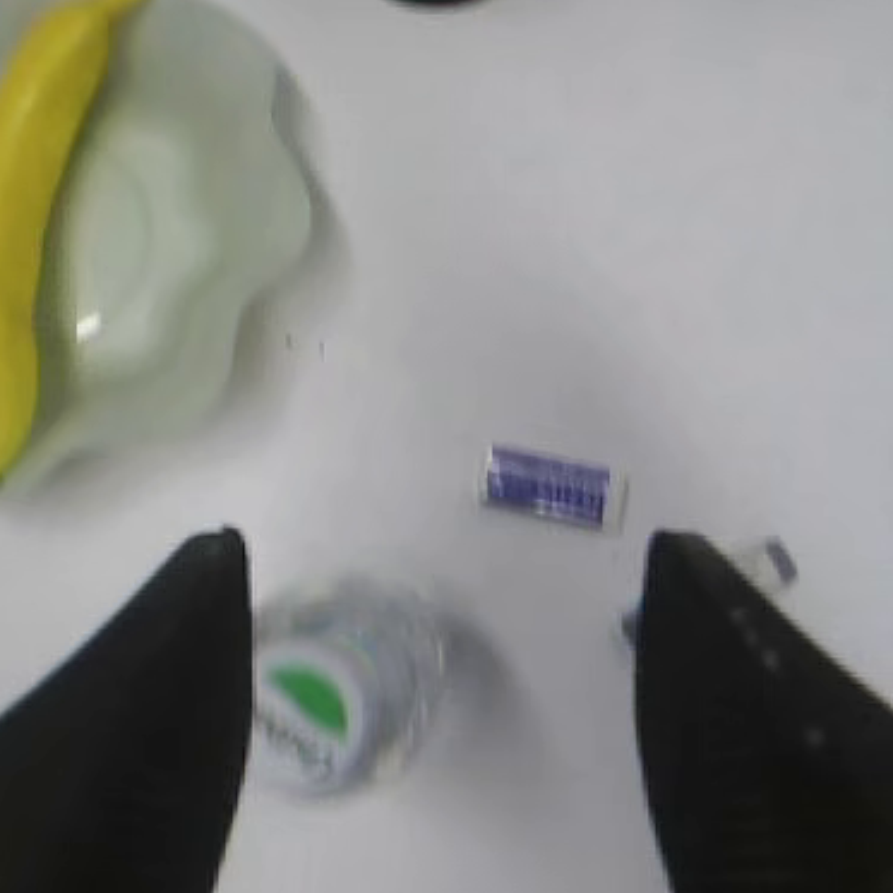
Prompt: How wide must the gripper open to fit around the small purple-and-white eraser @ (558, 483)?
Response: 0.023 m

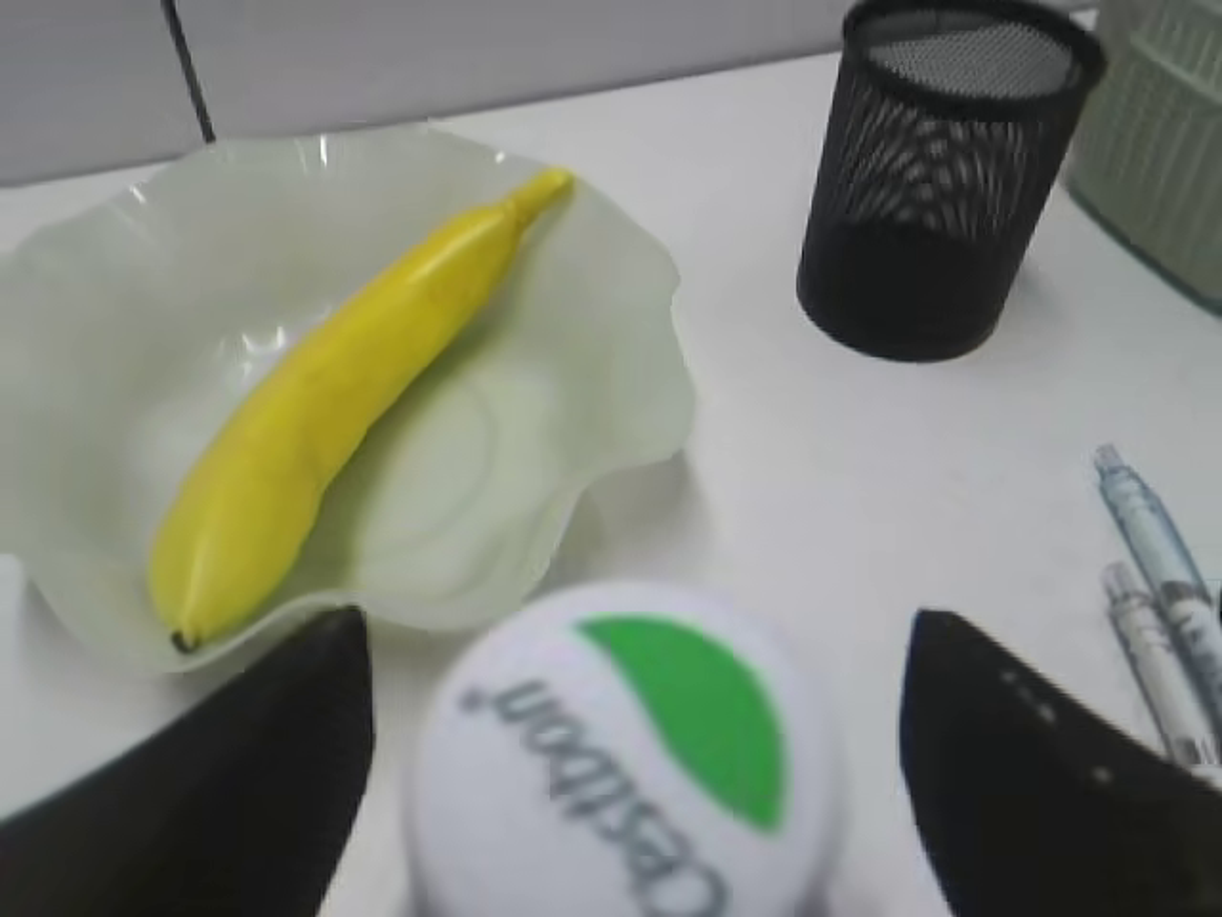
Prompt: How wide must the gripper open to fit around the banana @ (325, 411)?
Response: 0.032 m

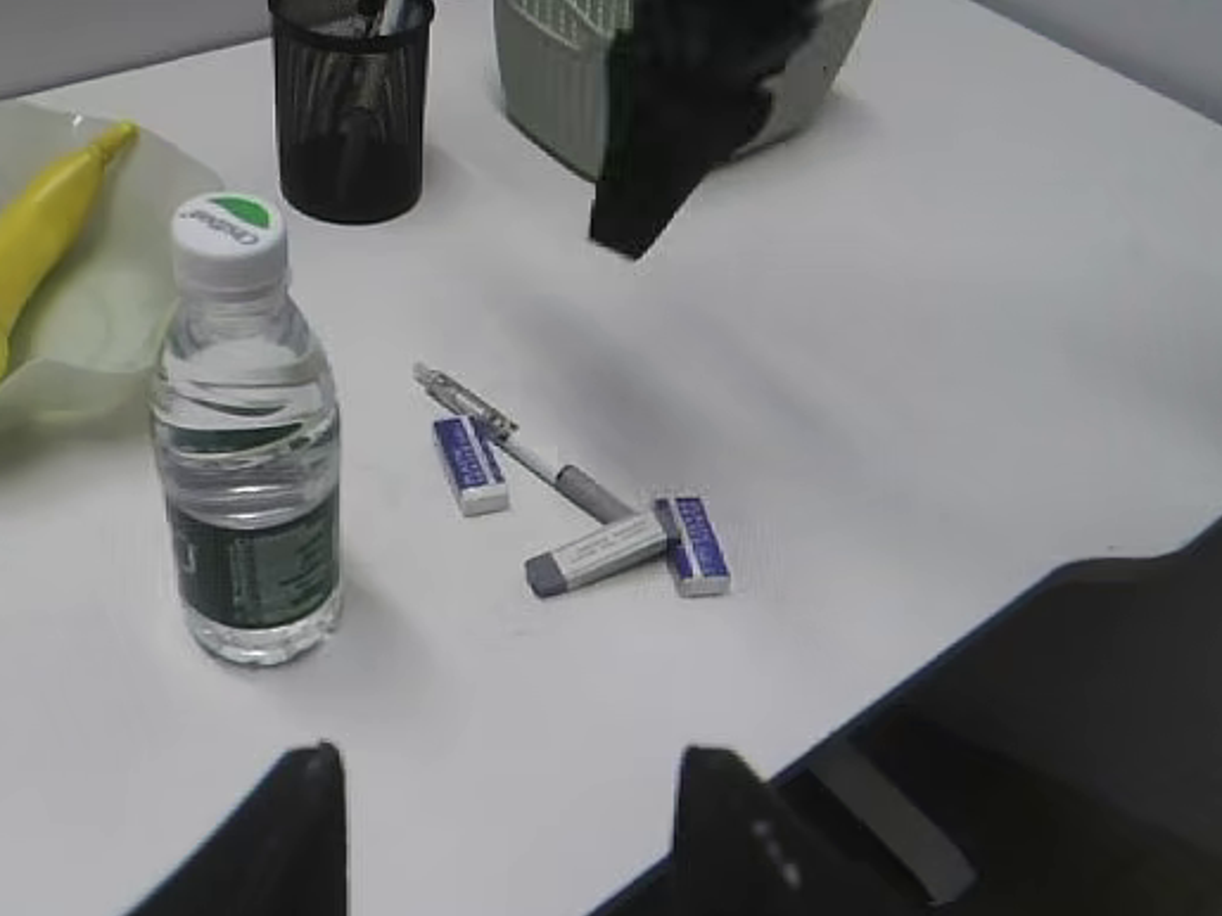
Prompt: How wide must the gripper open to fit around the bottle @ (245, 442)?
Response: 0.056 m

